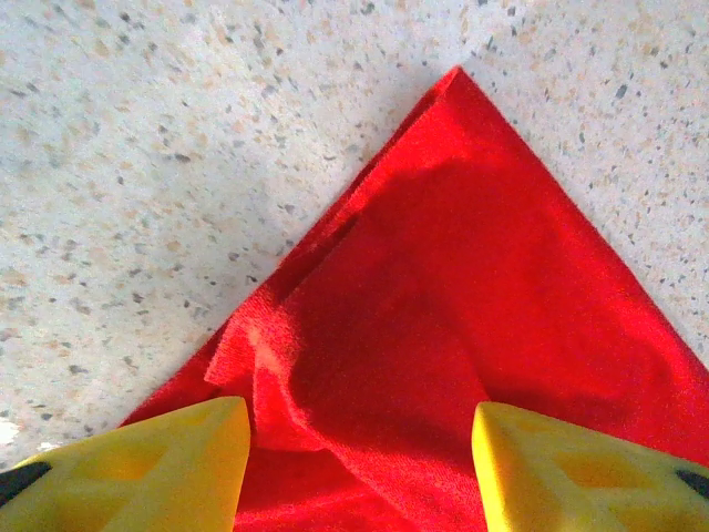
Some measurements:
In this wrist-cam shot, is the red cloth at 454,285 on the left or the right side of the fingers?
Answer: Going by the photo, right.
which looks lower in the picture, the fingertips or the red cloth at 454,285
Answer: The fingertips are lower in the picture.
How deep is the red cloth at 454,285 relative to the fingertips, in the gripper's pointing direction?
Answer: Around 0.050 m forward.
